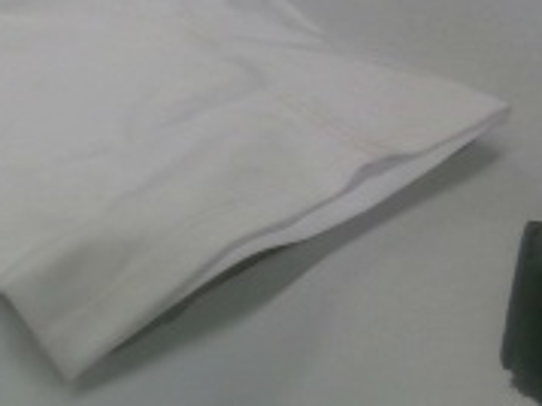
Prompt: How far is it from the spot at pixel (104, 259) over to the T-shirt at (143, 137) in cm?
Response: 6.9 centimeters

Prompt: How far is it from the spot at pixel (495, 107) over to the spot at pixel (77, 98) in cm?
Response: 16.2 centimeters

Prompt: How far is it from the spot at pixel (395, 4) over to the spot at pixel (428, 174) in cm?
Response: 13.9 centimeters

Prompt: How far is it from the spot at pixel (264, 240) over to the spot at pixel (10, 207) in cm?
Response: 8.8 centimeters

